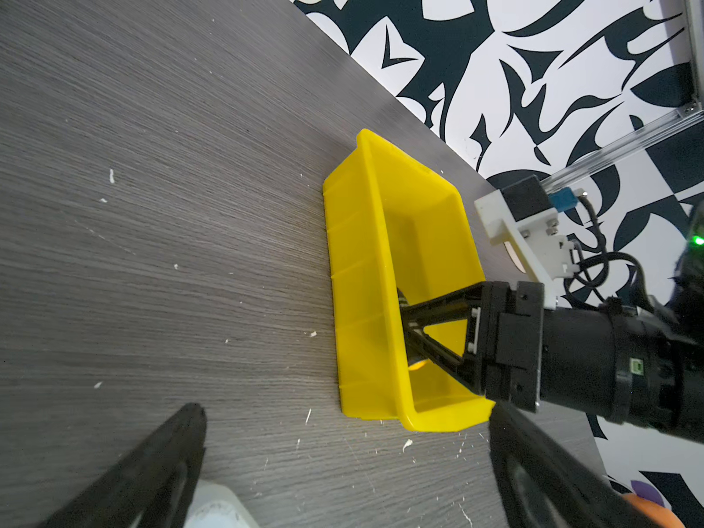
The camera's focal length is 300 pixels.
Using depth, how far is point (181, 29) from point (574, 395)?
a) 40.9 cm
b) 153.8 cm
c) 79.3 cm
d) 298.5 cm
a

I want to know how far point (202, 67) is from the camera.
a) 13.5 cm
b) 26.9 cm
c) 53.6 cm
b

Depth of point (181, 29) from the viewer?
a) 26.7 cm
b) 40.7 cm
a

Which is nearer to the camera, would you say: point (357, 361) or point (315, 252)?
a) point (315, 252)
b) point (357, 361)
b

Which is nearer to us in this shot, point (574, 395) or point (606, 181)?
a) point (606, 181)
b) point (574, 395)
b

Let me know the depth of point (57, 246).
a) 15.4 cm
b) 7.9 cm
a

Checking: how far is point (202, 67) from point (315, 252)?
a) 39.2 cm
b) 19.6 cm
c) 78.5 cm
b

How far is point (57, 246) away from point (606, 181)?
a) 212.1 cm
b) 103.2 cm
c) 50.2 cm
b

